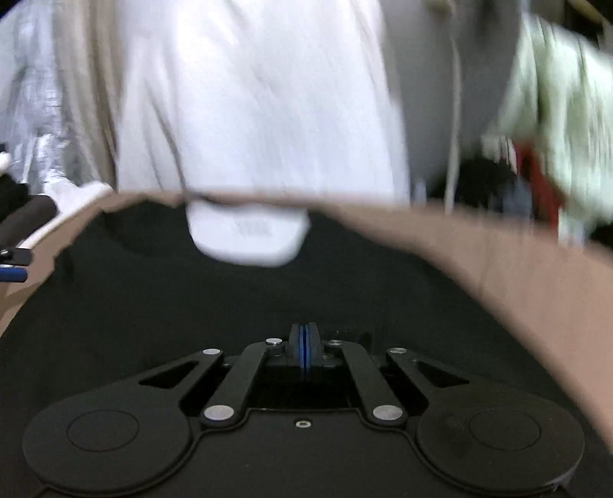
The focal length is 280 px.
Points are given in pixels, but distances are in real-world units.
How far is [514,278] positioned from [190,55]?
763 millimetres

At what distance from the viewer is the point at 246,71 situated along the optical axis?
1.692ft

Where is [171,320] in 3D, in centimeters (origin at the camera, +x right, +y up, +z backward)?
(-10.1, -4.1, -20.2)

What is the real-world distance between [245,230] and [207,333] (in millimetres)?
147

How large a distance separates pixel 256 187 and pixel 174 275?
0.424m

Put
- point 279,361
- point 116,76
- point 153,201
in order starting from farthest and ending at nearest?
1. point 116,76
2. point 153,201
3. point 279,361

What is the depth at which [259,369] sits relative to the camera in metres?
0.082

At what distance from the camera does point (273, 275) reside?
24.2 cm

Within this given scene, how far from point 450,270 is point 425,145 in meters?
0.566

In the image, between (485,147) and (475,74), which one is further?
(485,147)

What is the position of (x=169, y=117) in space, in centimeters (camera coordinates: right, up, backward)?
(-34.3, 39.6, -60.8)

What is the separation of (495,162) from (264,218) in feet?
2.099

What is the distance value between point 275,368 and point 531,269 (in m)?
0.281

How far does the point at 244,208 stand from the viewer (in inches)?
13.91

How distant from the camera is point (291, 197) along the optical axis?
14.65 inches

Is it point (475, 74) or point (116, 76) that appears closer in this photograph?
point (475, 74)

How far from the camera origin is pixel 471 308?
0.637 feet

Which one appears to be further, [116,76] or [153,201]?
[116,76]

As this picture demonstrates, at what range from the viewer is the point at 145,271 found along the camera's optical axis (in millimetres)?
252

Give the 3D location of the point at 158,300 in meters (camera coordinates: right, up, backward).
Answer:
(-0.122, -0.027, -0.220)

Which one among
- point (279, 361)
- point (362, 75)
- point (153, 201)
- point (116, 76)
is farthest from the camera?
point (116, 76)

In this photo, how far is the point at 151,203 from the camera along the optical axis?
35.5 centimetres

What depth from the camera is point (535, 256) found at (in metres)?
0.238
